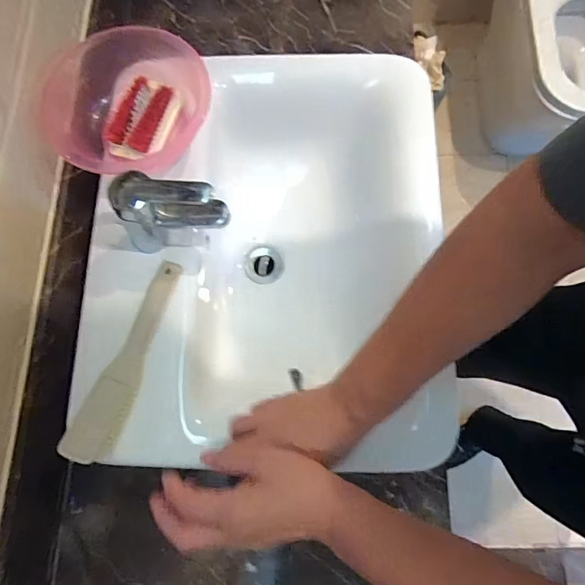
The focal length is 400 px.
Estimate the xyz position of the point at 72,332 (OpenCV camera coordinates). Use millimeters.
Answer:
(-282, 52, 518)

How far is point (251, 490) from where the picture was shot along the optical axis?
1.028ft

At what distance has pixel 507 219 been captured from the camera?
300 mm

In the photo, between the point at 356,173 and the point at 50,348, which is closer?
the point at 50,348

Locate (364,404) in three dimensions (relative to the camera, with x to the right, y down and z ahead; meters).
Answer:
(0.064, 0.100, 0.359)

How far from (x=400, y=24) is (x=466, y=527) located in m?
1.196

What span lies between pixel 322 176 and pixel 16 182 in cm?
40.5

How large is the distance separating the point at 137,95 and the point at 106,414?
0.388 metres

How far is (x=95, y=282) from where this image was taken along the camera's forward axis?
486 mm

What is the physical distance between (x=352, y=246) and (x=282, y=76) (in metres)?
0.269

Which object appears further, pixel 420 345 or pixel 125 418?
pixel 125 418

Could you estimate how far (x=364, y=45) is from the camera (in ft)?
2.307

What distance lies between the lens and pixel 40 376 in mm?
477

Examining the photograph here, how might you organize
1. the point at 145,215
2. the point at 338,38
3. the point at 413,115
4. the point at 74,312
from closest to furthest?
1. the point at 145,215
2. the point at 74,312
3. the point at 413,115
4. the point at 338,38

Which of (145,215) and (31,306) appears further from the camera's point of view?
(31,306)

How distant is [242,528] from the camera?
0.306 meters

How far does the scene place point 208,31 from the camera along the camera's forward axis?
71.6cm

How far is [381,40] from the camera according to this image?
70.0cm

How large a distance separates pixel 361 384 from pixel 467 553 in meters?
0.140

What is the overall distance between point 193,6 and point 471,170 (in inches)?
39.63

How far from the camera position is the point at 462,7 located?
140.6cm

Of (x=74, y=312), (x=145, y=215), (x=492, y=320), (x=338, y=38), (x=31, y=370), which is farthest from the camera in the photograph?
(x=338, y=38)

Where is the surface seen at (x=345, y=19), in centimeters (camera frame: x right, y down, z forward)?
(9.4, -48.5, 71.5)
